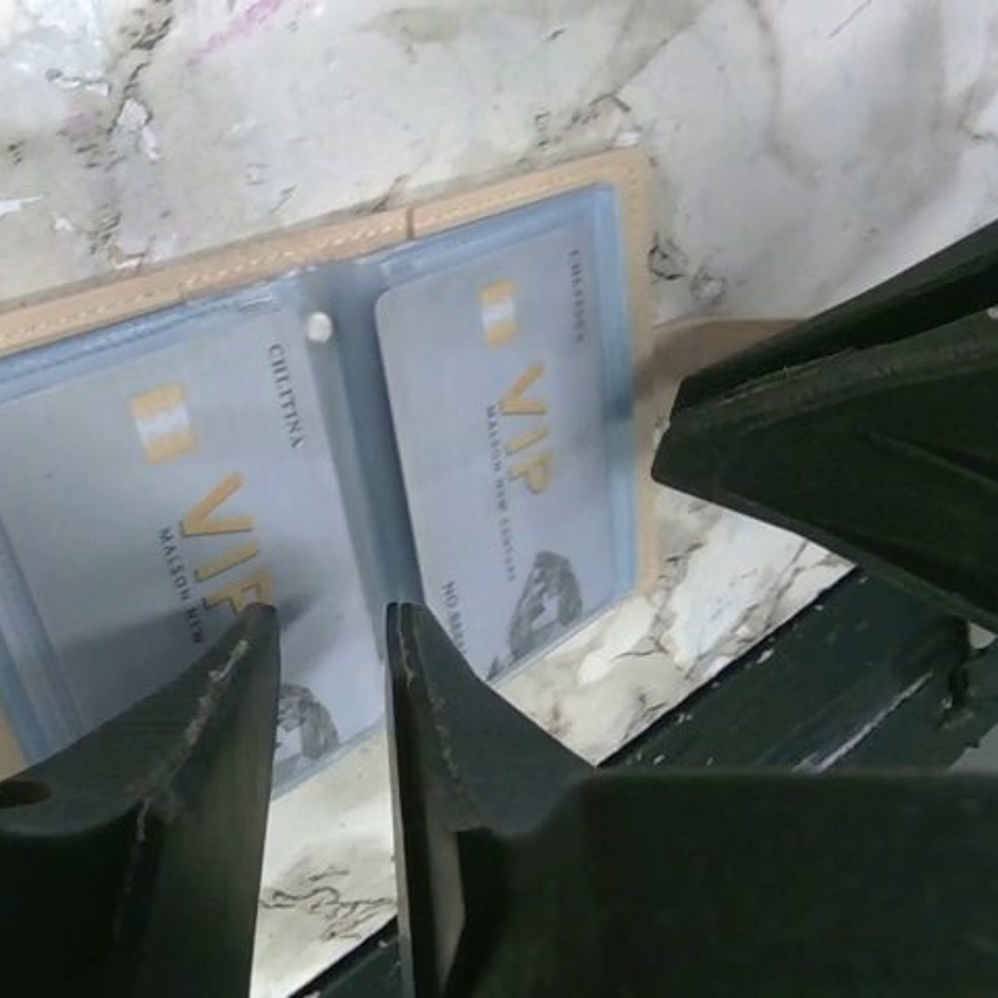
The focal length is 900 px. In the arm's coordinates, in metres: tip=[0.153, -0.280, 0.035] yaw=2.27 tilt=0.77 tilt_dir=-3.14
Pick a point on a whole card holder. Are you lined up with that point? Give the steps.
Whole card holder: pixel (308, 425)
Where the gripper would land, going straight down: (288, 588)
Error right in the image ≈ 0.005 m
Error up in the image ≈ 0.030 m
Image right, in the arm's axes = (cos(yaw), sin(yaw)) = (cos(2.27), sin(2.27)) = (-0.644, 0.765)
Image up, in the arm's axes = (-sin(yaw), cos(yaw)) = (-0.765, -0.644)
Move = error right × image right + error up × image up = 0.005 × (-0.644, 0.765) + 0.030 × (-0.765, -0.644) = (-0.026, -0.015) m
Goal = tip + move = (0.153, -0.280) + (-0.026, -0.015) = (0.127, -0.295) m
Distance to move = √((-0.026)² + (-0.015)²) = 0.030 m
Lined up (within 0.02 m)? 0.030 ≥ 0.02, so no
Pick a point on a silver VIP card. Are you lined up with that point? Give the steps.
Silver VIP card: pixel (491, 327)
Where the gripper would land, going straight down: (288, 588)
Error right in the image ≈ 0.045 m
Error up in the image ≈ 0.044 m
Image right, in the arm's axes = (cos(yaw), sin(yaw)) = (cos(2.27), sin(2.27)) = (-0.644, 0.765)
Image up, in the arm's axes = (-sin(yaw), cos(yaw)) = (-0.765, -0.644)
Move = error right × image right + error up × image up = 0.045 × (-0.644, 0.765) + 0.044 × (-0.765, -0.644) = (-0.063, 0.006) m
Goal = tip + move = (0.153, -0.280) + (-0.063, 0.006) = (0.090, -0.274) m
Distance to move = √((-0.063)² + 0.006²) = 0.063 m
Lined up (within 0.02 m)? 0.063 ≥ 0.02, so no
